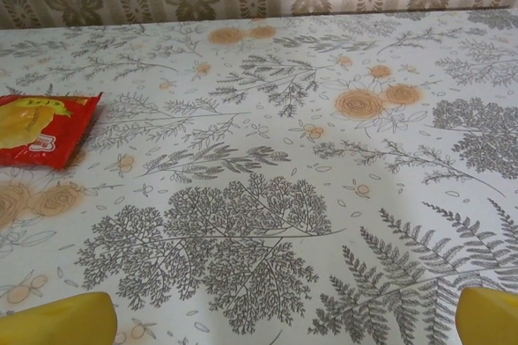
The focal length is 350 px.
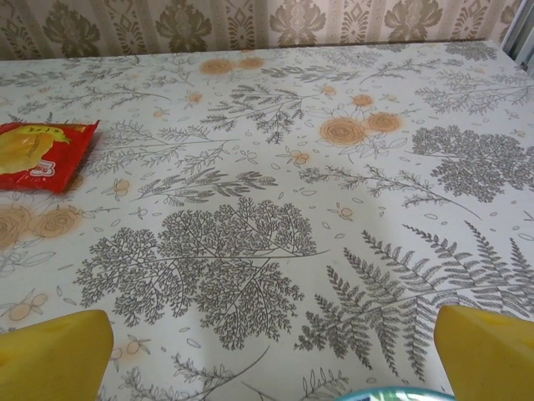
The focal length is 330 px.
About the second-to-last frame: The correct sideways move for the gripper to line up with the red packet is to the left.
